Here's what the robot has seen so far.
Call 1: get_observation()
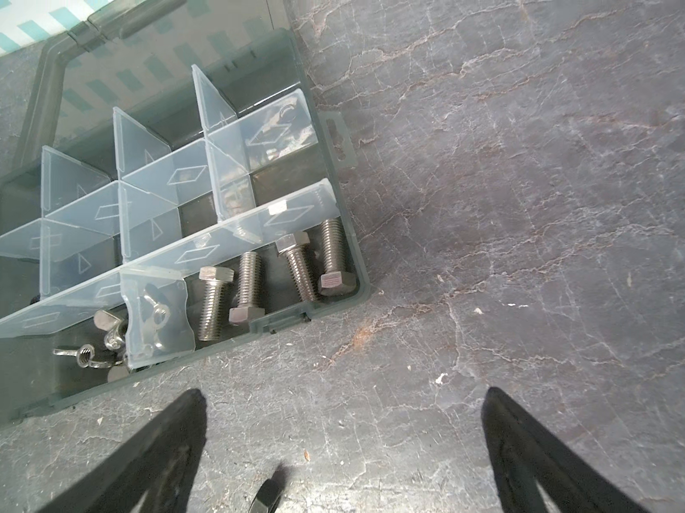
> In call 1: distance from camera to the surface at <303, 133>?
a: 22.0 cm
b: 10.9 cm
a
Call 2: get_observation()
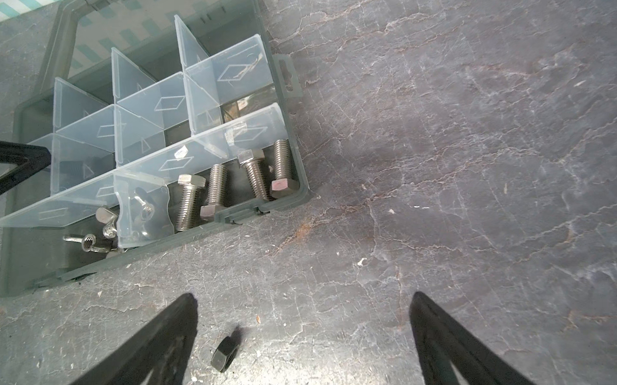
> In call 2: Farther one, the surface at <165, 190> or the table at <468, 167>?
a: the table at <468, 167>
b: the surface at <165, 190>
b
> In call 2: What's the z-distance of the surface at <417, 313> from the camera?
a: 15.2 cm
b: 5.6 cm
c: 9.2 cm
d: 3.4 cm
c
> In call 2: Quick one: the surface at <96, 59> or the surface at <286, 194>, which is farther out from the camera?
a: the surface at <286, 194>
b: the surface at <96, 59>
b
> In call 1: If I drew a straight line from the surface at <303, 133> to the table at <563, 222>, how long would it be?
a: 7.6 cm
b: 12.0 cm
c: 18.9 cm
c
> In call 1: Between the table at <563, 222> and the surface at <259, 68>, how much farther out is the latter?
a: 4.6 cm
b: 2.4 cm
a
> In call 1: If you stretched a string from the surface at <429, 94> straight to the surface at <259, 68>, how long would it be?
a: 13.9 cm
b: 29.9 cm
a
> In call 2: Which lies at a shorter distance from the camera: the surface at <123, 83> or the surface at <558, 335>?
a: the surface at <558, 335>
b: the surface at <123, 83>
a
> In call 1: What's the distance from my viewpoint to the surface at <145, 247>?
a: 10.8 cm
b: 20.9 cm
b
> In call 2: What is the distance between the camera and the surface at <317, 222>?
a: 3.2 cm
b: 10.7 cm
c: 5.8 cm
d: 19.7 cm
d
